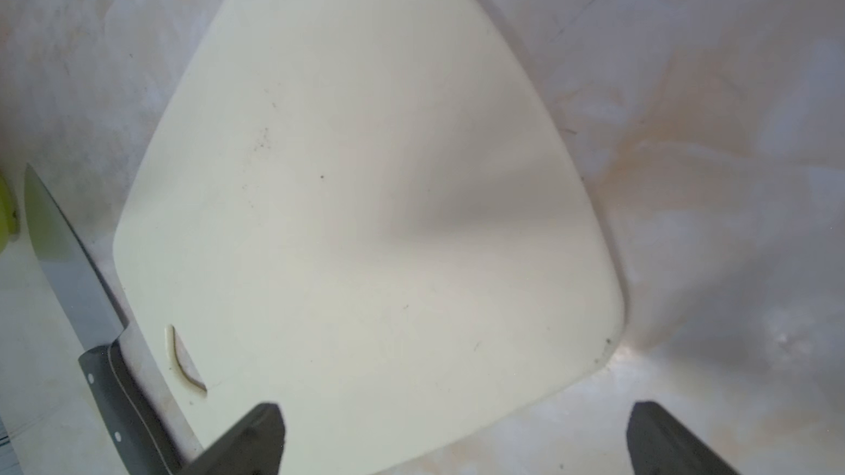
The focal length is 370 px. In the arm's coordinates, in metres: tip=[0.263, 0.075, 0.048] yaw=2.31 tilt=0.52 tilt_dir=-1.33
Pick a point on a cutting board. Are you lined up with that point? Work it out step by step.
Cutting board: pixel (360, 244)
Where the gripper would land: (507, 322)
Error right in the picture ≈ -0.062 m
Error up in the picture ≈ 0.016 m
Picture right, in the arm's axes = (cos(yaw), sin(yaw)) = (cos(2.31), sin(2.31)) = (-0.674, 0.739)
Picture up, in the arm's axes = (-sin(yaw), cos(yaw)) = (-0.739, -0.674)
Move = error right × picture right + error up × picture up = -0.062 × (-0.674, 0.739) + 0.016 × (-0.739, -0.674) = (0.030, -0.057) m
New position = tip + move = (0.263, 0.075) + (0.030, -0.057) = (0.293, 0.018) m
Length of the move = √(0.030² + (-0.057)²) = 0.064 m
Lined up (within 0.02 m)? 0.064 ≥ 0.02, so no
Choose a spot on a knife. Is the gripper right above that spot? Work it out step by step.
Knife: pixel (146, 450)
Where the gripper would land: (507, 322)
Error right in the picture ≈ -0.255 m
Error up in the picture ≈ -0.155 m
Picture right, in the arm's axes = (cos(yaw), sin(yaw)) = (cos(2.31), sin(2.31)) = (-0.674, 0.739)
Picture up, in the arm's axes = (-sin(yaw), cos(yaw)) = (-0.739, -0.674)
Move = error right × picture right + error up × picture up = -0.255 × (-0.674, 0.739) + (-0.155) × (-0.739, -0.674) = (0.286, -0.084) m
New position = tip + move = (0.263, 0.075) + (0.286, -0.084) = (0.549, -0.009) m
Length of the move = √(0.286² + (-0.084)²) = 0.298 m
Lined up (within 0.02 m)? 0.298 ≥ 0.02, so no
